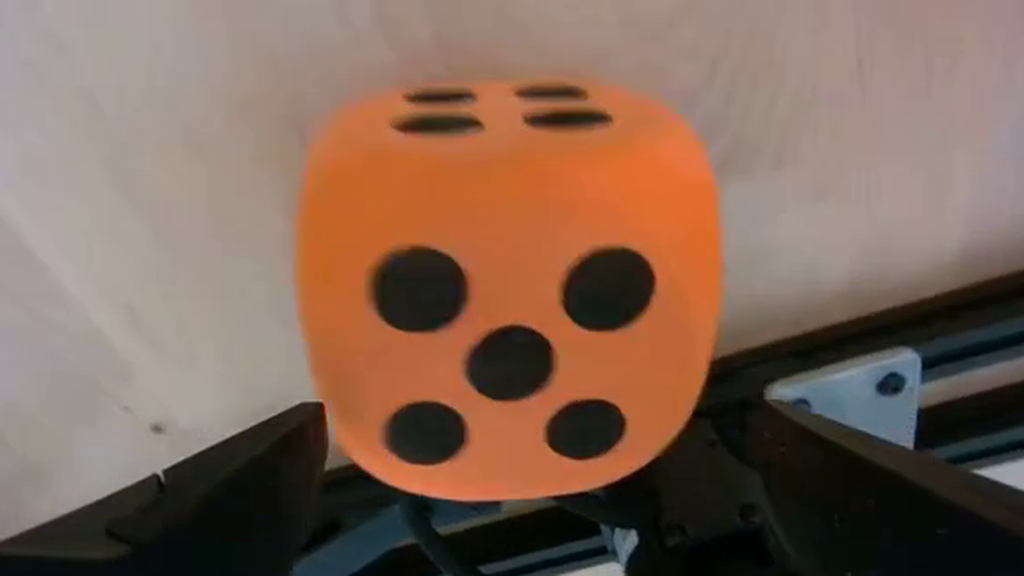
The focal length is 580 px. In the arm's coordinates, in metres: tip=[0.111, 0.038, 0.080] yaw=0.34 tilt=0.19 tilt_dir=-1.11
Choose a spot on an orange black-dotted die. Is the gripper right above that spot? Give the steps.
Orange black-dotted die: pixel (511, 357)
Going straight down, the gripper lands at: (534, 411)
Gap right in the picture ≈ -0.005 m
Gap up in the picture ≈ 0.013 m
Picture right, in the arm's axes = (cos(yaw), sin(yaw)) = (cos(0.34), sin(0.34)) = (0.943, 0.333)
Picture up, in the arm's axes = (-sin(yaw), cos(yaw)) = (-0.333, 0.943)
Move = gap right × picture right + gap up × picture up = -0.005 × (0.943, 0.333) + 0.013 × (-0.333, 0.943) = (-0.009, 0.011) m
New position = tip + move = (0.111, 0.038) + (-0.009, 0.011) = (0.102, 0.049) m
Distance to move = √((-0.009)² + 0.011²) = 0.014 m
Lined up (within 0.02 m)? 0.014 < 0.02, so yes
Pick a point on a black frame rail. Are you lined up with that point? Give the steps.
Black frame rail: pixel (964, 334)
Going straight down, the gripper lands at: (534, 411)
Gap right in the picture ≈ 0.152 m
Gap up in the picture ≈ -0.028 m (measured in the arm's xy plane; from this camera angle, the point appears above the landing spot)
Picture right, in the arm's axes = (cos(yaw), sin(yaw)) = (cos(0.34), sin(0.34)) = (0.943, 0.333)
Picture up, in the arm's axes = (-sin(yaw), cos(yaw)) = (-0.333, 0.943)
Move = gap right × picture right + gap up × picture up = 0.152 × (0.943, 0.333) + (-0.028) × (-0.333, 0.943) = (0.153, 0.024) m
New position = tip + move = (0.111, 0.038) + (0.153, 0.024) = (0.264, 0.062) m
Distance to move = √(0.153² + 0.024²) = 0.155 m
Lined up (within 0.02 m)? 0.155 ≥ 0.02, so no
